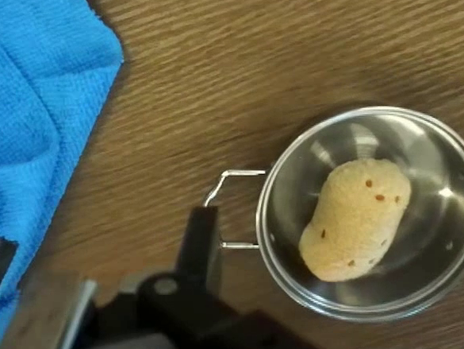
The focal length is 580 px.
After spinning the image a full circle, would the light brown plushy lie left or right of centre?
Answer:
right
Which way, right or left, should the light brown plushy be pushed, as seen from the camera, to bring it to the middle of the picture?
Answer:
left
